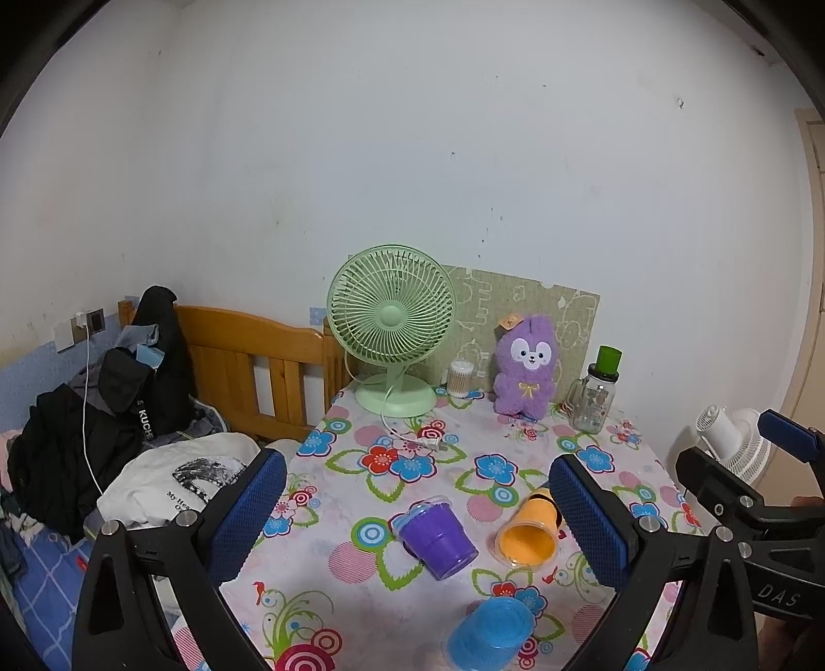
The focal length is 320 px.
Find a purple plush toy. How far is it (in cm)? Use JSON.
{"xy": [528, 350], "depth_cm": 63.8}
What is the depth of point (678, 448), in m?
0.739
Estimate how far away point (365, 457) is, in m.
0.495
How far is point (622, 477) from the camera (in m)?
0.465
